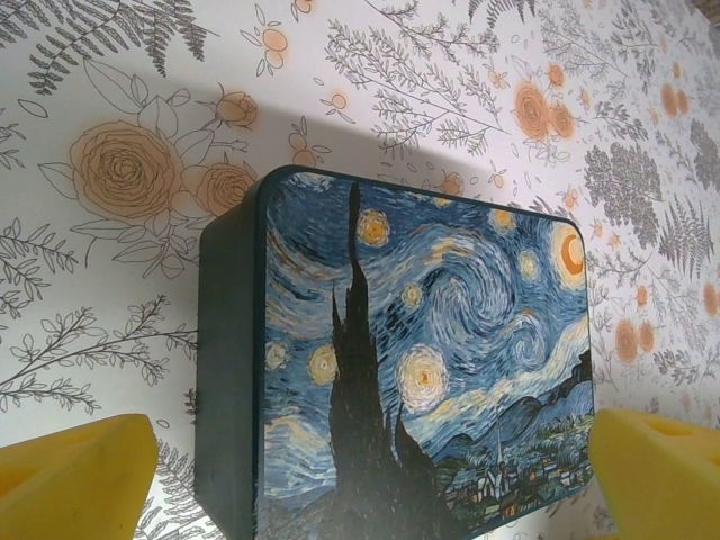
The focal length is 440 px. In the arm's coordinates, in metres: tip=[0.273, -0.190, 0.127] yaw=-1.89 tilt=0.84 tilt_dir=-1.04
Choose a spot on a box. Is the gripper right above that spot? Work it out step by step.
Box: pixel (417, 361)
Spot straight below the gripper: (292, 408)
Gap right in the picture ≈ 0.047 m
Gap up in the picture ≈ 0.011 m
Picture right, in the arm's axes = (cos(yaw), sin(yaw)) = (cos(-1.89), sin(-1.89)) = (-0.314, -0.949)
Picture up, in the arm's axes = (-sin(yaw), cos(yaw)) = (0.949, -0.314)
Move = gap right × picture right + gap up × picture up = 0.047 × (-0.314, -0.949) + 0.011 × (0.949, -0.314) = (-0.004, -0.048) m
Goal = tip + move = (0.273, -0.190) + (-0.004, -0.048) = (0.269, -0.238) m
Length of the move = √((-0.004)² + (-0.048)²) = 0.048 m
Lined up (within 0.02 m)? 0.048 ≥ 0.02, so no
